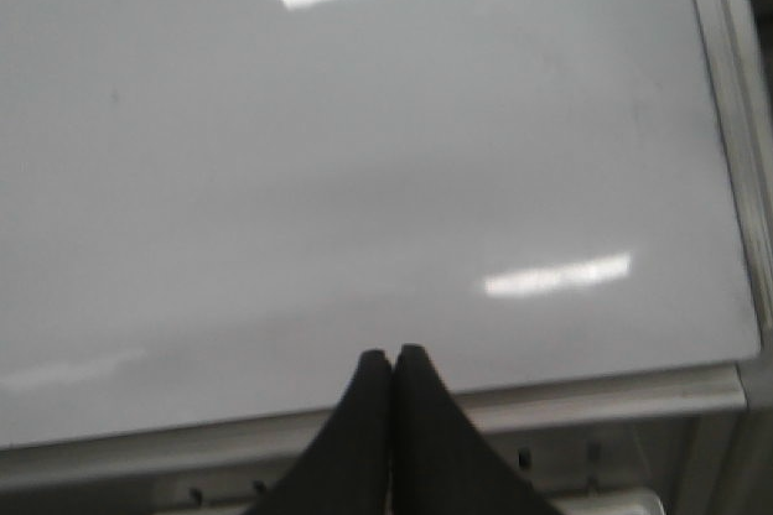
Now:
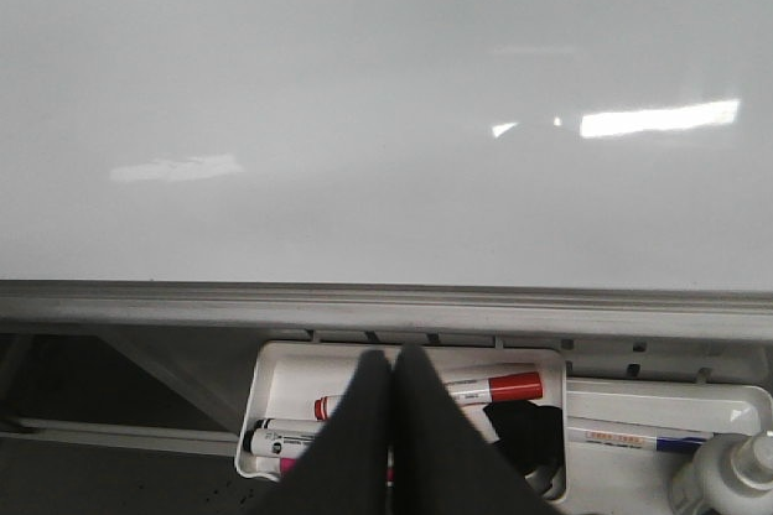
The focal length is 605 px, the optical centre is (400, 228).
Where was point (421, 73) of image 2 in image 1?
[276, 213]
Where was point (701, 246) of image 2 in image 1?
[529, 336]
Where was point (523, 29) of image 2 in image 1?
[356, 170]
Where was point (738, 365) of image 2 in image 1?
[620, 468]
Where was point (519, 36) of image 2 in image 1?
[354, 176]
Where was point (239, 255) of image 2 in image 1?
[110, 404]
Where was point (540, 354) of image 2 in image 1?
hidden
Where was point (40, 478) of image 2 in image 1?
out of view
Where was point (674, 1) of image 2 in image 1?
[468, 141]
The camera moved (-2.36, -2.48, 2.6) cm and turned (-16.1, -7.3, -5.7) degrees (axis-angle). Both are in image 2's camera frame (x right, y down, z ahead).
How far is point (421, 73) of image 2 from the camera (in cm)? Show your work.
Same point in image 1: (276, 213)
Lens distortion: small
With the camera's turn undone = (276, 213) rotated by (16.1, 7.3, 5.7) degrees = (362, 30)
Parallax in x = 362 - 421 = -59 px
Pixels from centre = 362 - 400 = -38 px
Depth = (focal length * move right - pixels from centre * move ahead) / parallax = (605 * (-2.36) - (-38) * 2.6) / (-59) = (-1427.8 - (-98.8)) / (-59) = -1329 / (-59) = 22.5 cm
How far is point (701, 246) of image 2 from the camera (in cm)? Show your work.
Same point in image 1: (529, 336)
Lens distortion: small
With the camera's turn undone = (529, 336) rotated by (16.1, 7.3, 5.7) degrees = (607, 182)
Parallax in x = 607 - 701 = -94 px
Pixels from centre = 607 - 400 = 207 px
Depth = (focal length * move right - pixels from centre * move ahead) / parallax = (605 * (-2.36) - 207 * 2.6) / (-94) = (-1427.8 - 538.2) / (-94) = -1966 / (-94) = 20.9 cm
